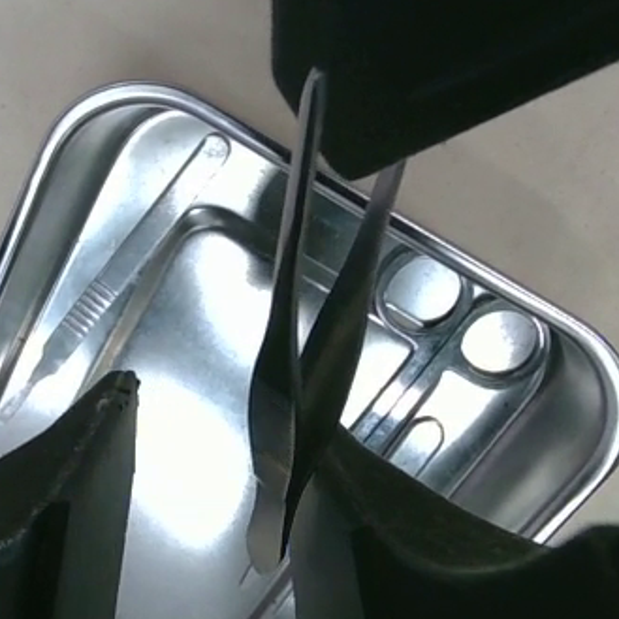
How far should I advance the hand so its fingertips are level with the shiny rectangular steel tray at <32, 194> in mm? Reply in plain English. The shiny rectangular steel tray at <32, 194> lies ahead of the gripper tips, along the gripper axis, by 56 mm.
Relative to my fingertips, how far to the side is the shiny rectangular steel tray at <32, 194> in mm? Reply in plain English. In the left-right direction, the shiny rectangular steel tray at <32, 194> is displaced from the claw by 44 mm to the left.
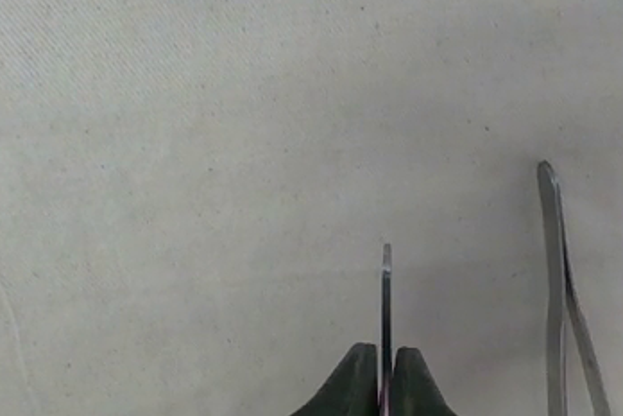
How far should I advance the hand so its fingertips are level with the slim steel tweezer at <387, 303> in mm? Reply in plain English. The slim steel tweezer at <387, 303> lies ahead of the gripper tips, along the gripper axis, by 15 mm.
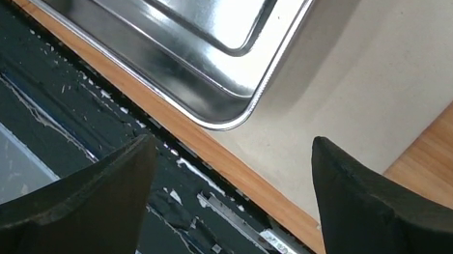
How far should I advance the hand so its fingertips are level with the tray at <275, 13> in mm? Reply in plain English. The tray at <275, 13> lies ahead of the gripper tips, along the gripper axis, by 117 mm.
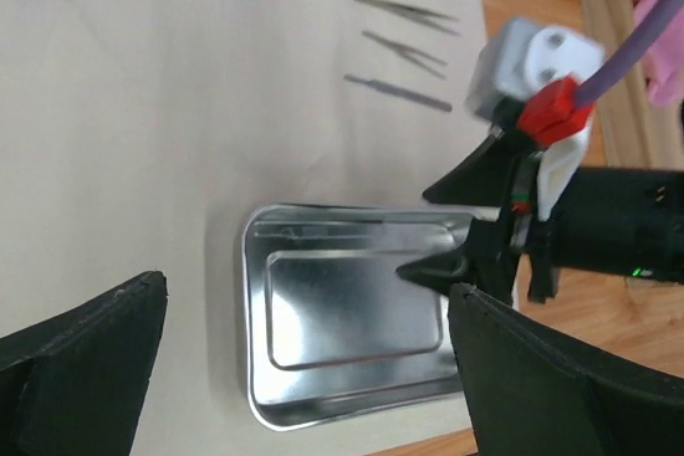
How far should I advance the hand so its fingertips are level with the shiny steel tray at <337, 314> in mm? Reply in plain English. The shiny steel tray at <337, 314> lies ahead of the gripper tips, along the gripper axis, by 126 mm.
